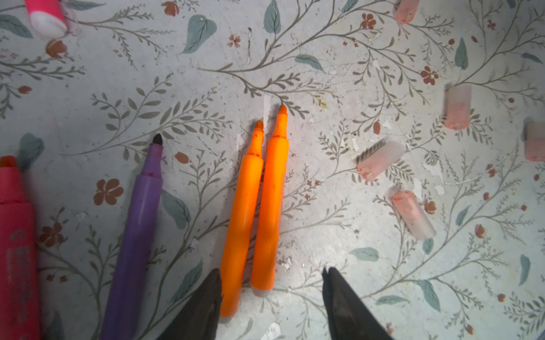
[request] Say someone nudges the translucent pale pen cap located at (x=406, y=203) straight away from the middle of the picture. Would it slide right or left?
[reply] right
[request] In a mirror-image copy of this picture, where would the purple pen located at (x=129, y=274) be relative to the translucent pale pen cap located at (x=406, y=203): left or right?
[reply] right
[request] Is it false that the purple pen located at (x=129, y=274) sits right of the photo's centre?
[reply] yes
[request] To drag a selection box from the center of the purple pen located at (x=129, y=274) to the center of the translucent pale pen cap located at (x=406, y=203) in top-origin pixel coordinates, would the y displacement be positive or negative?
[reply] negative
